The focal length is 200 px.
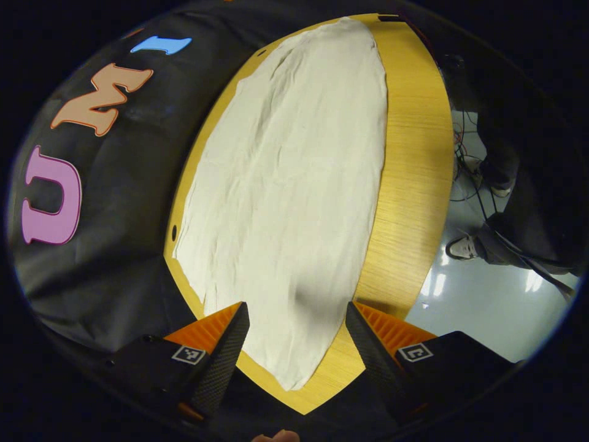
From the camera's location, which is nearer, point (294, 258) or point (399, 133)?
point (399, 133)

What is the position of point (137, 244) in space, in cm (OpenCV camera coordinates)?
(-54.4, 8.6, 51.5)

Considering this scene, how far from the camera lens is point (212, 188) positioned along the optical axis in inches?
13.95

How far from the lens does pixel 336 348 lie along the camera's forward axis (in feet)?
0.467

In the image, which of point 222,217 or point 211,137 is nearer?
point 222,217

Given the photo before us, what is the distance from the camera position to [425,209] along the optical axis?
117 millimetres

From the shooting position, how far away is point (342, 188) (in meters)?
0.165

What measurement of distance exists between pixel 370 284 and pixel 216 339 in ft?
0.382

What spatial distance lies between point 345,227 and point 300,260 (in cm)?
5.7

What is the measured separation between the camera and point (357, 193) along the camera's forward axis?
155 mm

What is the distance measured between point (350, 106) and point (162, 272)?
0.793m

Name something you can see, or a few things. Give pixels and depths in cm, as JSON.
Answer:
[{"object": "bench", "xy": [414, 172], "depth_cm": 12.5}]

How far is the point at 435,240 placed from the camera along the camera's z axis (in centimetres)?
10.9

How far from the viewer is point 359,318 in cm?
11.0

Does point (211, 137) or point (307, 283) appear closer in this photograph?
point (307, 283)

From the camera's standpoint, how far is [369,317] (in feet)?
0.359

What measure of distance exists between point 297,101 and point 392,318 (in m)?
0.296

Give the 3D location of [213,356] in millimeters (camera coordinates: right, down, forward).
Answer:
(-40, 74, 67)
